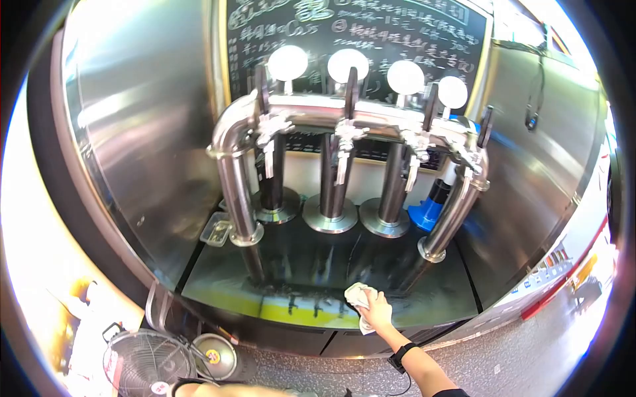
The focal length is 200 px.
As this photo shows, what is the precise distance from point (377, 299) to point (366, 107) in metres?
0.581

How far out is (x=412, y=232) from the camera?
4.185 ft

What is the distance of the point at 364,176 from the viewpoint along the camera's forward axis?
1058 millimetres

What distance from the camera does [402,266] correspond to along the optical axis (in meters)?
1.119

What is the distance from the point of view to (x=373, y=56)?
606 mm

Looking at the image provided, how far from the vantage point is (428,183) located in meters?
0.971

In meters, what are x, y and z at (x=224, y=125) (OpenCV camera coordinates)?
(-0.245, -0.206, 0.502)

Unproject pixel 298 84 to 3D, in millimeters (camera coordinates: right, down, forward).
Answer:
(-58, -466, 728)

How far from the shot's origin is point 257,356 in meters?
1.108

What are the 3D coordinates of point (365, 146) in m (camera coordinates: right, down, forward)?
(0.242, -0.245, 0.894)

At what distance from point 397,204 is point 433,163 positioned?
0.362 m

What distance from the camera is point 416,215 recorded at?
0.934 metres

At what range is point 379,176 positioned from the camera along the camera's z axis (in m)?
1.053

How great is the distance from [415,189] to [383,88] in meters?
0.595

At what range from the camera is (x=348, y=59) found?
0.368 meters
